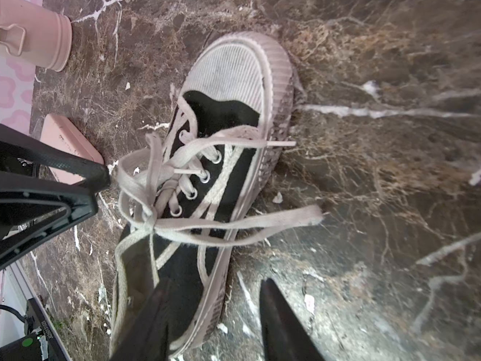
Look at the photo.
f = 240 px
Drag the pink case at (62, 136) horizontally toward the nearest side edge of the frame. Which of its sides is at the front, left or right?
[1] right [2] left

2

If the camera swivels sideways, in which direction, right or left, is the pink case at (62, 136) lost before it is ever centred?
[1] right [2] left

1

